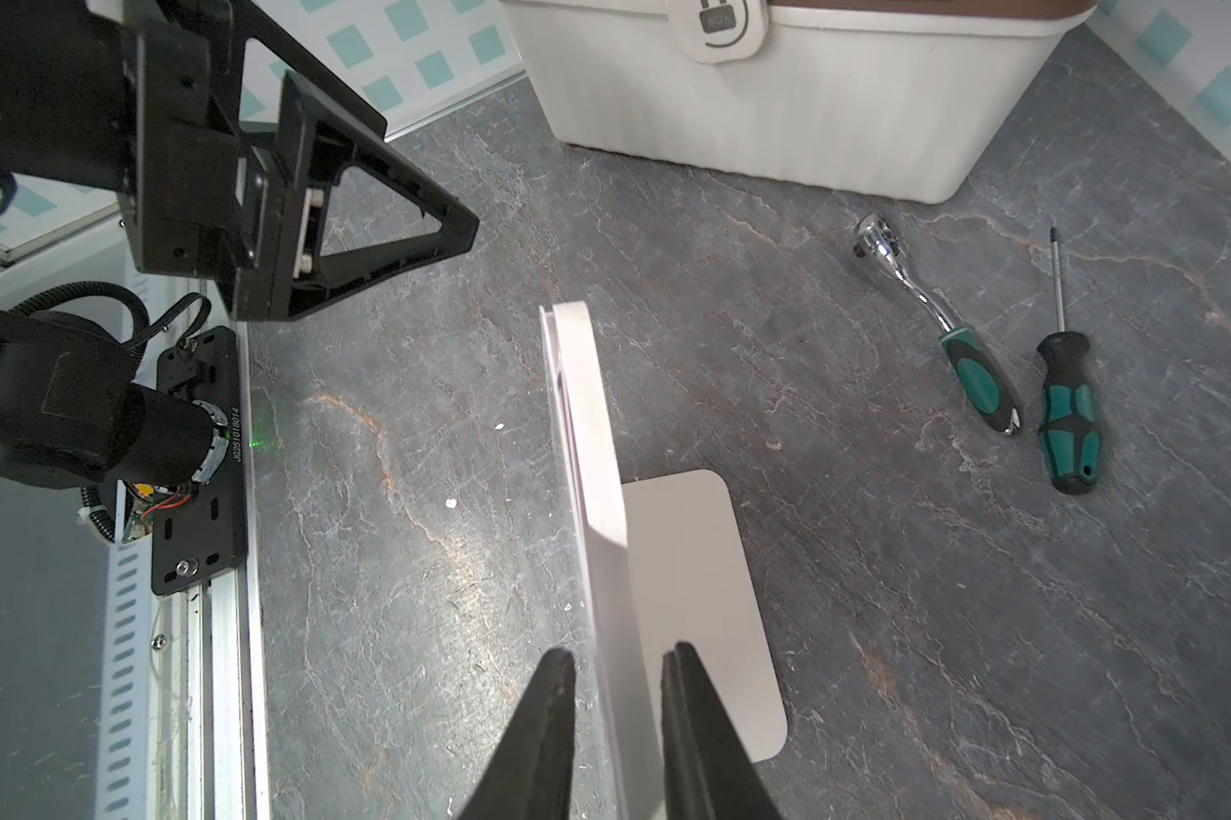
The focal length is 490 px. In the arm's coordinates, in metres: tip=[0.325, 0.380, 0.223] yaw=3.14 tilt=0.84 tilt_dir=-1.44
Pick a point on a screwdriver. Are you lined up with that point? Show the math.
Screwdriver: pixel (1070, 434)
Spot straight below the gripper: (674, 637)
Gap right in the picture ≈ 0.221 m
Gap up in the picture ≈ 0.098 m
Picture right, in the arm's axes = (cos(yaw), sin(yaw)) = (cos(3.14), sin(3.14)) = (-1.000, 0.002)
Picture up, in the arm's axes = (-sin(yaw), cos(yaw)) = (-0.002, -1.000)
Move = gap right × picture right + gap up × picture up = 0.221 × (-1.000, 0.002) + 0.098 × (-0.002, -1.000) = (-0.221, -0.098) m
Goal = tip + move = (0.325, 0.380) + (-0.221, -0.098) = (0.104, 0.282) m
Length of the move = √((-0.221)² + (-0.098)²) = 0.242 m
Lined up (within 0.02 m)? 0.242 ≥ 0.02, so no
